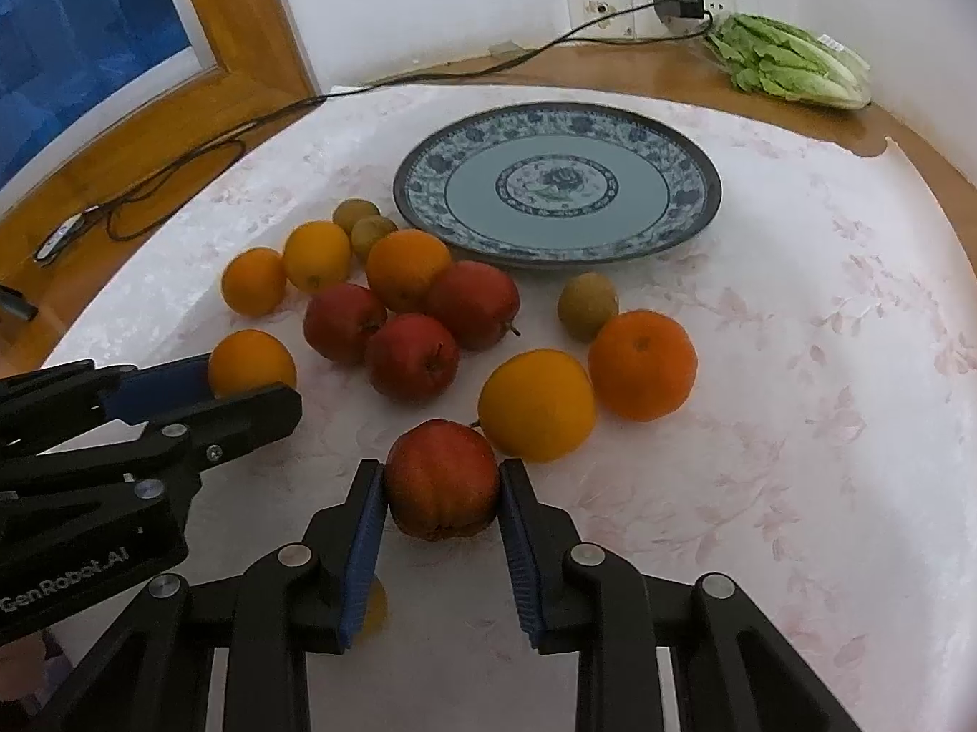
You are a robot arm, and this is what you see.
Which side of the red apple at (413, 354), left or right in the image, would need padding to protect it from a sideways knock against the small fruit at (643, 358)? Right
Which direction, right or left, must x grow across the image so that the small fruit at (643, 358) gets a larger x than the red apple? Right
